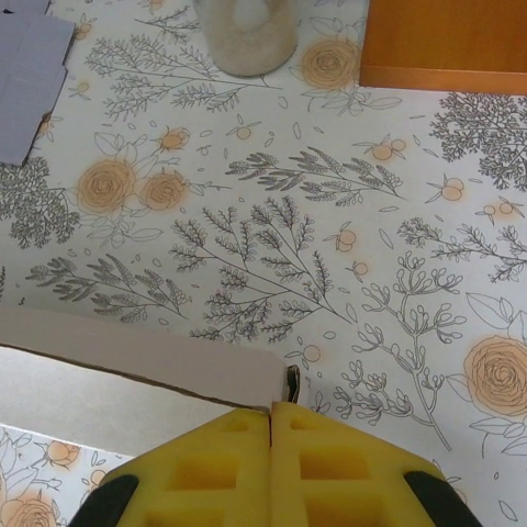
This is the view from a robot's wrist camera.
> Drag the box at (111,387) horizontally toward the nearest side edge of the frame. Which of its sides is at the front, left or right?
Left
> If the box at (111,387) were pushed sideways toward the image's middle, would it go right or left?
Right
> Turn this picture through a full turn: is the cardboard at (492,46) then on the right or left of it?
Right
